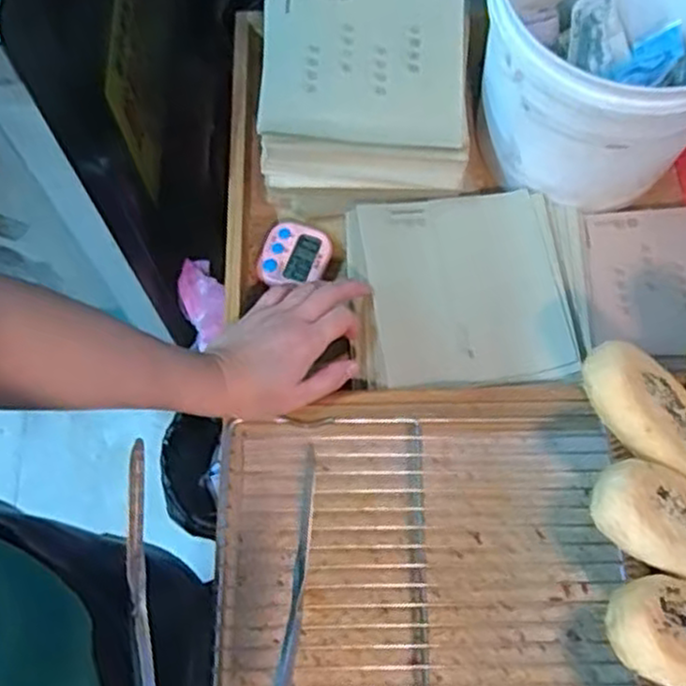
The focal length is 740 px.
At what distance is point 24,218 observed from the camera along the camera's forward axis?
92.8 centimetres

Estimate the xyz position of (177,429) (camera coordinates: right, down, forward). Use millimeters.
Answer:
(-278, 148, 1252)

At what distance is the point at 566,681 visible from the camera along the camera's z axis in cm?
53.6

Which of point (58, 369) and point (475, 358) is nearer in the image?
point (58, 369)

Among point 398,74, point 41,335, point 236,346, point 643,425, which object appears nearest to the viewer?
point 41,335

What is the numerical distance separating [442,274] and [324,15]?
248 mm

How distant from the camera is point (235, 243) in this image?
2.156 feet

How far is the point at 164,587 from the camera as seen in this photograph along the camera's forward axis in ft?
3.263

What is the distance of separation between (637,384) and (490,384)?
5.81 inches

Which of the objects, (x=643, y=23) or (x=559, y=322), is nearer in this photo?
(x=559, y=322)

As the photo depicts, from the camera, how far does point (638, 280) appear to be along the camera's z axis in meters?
0.671

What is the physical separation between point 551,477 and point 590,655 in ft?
0.457

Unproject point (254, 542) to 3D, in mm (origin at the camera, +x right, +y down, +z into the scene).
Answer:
(-71, 161, 590)

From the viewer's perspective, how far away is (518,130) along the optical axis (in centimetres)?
64.2

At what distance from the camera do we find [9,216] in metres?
0.921

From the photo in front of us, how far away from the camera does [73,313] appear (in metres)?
0.438

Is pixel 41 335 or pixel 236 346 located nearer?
pixel 41 335

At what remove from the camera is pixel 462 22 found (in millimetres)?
664

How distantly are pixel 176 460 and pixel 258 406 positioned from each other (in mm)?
714

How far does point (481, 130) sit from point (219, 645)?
520 millimetres

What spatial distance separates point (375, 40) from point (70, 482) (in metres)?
1.203

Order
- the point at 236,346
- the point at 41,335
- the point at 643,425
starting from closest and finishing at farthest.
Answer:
1. the point at 41,335
2. the point at 643,425
3. the point at 236,346

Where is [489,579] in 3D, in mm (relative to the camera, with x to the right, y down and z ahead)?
(118, 191, 581)
